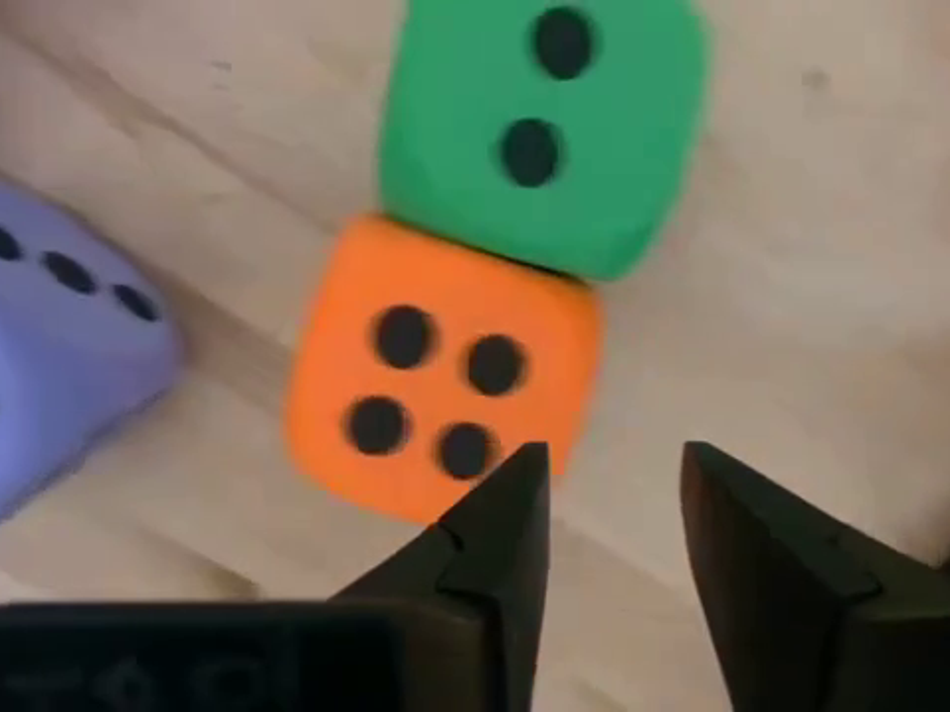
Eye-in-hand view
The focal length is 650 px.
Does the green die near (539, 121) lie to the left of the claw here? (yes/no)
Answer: yes
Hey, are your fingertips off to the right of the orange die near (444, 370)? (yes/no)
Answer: yes
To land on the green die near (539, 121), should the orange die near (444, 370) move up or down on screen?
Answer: up
